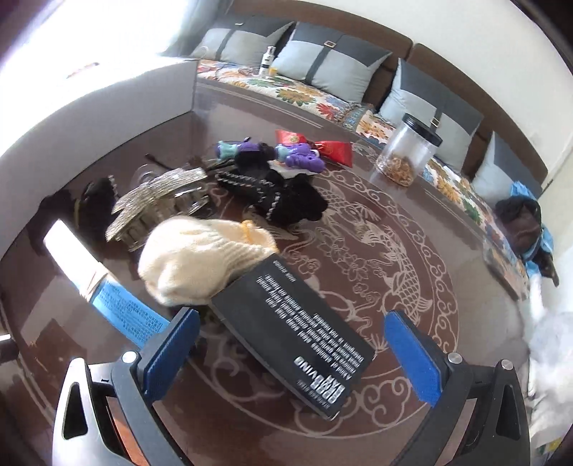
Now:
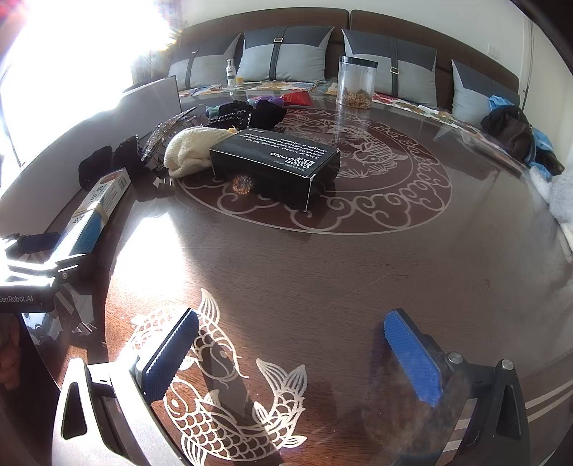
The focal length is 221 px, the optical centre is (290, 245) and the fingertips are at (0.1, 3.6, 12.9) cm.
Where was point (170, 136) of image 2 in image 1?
[153, 214]
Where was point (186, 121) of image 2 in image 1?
[183, 193]
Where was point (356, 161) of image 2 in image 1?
[382, 318]
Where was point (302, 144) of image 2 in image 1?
[338, 338]
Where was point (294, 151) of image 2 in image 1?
[325, 358]
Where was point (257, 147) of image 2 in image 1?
[281, 334]
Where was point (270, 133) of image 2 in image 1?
[302, 286]
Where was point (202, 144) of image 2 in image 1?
[198, 277]
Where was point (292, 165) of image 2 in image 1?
[317, 396]
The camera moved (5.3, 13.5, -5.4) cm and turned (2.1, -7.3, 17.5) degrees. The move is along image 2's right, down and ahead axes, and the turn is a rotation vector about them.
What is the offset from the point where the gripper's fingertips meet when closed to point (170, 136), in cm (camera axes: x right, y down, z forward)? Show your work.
Match in image 1: (153, 214)
Lens distortion: too large to triangulate
Depth by eye ≈ 20.1 cm
Right of the camera ≈ -13.6 cm
Down from the camera ≈ -12.4 cm
Offset = (right, down, depth) − fingertips = (-13.6, -12.4, 20.1) − (0.1, 3.6, 12.9) = (-13.7, -16.0, 7.2) cm
Between the fingers? no
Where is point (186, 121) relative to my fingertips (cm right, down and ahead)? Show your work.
Match in image 1: (183, 193)
Lens distortion: too large to triangulate
Depth by eye ≈ 20.6 cm
Right of the camera ≈ -12.1 cm
Down from the camera ≈ -14.4 cm
Offset = (right, down, depth) − fingertips = (-12.1, -14.4, 20.6) − (0.1, 3.6, 12.9) = (-12.2, -18.0, 7.7) cm
Between the fingers? no
